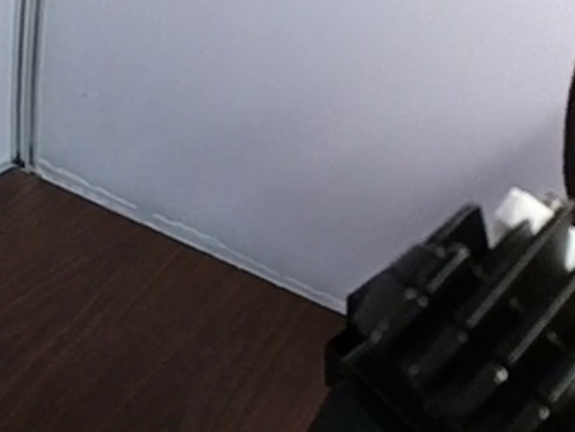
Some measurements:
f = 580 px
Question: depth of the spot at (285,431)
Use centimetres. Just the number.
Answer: 51.9

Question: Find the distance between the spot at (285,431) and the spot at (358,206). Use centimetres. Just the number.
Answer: 27.8

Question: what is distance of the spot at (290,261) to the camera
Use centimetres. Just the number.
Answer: 74.0

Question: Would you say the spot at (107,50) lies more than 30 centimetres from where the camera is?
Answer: yes

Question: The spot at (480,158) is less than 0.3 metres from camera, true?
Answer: no

